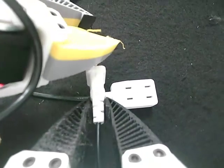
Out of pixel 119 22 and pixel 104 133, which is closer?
pixel 104 133

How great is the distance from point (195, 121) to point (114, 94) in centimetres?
10.0

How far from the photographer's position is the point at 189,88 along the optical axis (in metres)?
0.197

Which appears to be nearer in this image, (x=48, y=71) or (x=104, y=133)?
(x=48, y=71)

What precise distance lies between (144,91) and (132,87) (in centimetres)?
1.4

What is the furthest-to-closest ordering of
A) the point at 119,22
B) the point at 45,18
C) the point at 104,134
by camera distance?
the point at 119,22 > the point at 104,134 > the point at 45,18

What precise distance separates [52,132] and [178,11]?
236mm

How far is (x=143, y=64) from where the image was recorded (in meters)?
0.203

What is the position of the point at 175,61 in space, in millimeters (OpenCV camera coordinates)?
(85, -26, 207)

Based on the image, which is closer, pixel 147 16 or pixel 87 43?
pixel 87 43

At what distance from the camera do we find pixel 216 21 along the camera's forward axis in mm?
233

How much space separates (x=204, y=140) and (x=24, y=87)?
0.620ft

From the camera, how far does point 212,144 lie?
17.7 cm

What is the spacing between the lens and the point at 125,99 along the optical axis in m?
0.170

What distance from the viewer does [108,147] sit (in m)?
0.168

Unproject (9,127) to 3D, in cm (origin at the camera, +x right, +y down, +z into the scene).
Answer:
(-10.7, 4.9, 17.1)

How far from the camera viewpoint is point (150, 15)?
0.746 ft

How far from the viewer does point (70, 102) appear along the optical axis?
18.4 cm

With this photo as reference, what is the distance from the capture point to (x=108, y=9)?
226 millimetres

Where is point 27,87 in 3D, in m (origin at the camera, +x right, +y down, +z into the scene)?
(-0.040, 0.003, 0.077)

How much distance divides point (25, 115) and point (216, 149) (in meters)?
0.214

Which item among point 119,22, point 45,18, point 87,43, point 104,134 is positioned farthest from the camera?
point 119,22

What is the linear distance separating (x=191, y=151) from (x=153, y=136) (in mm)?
116
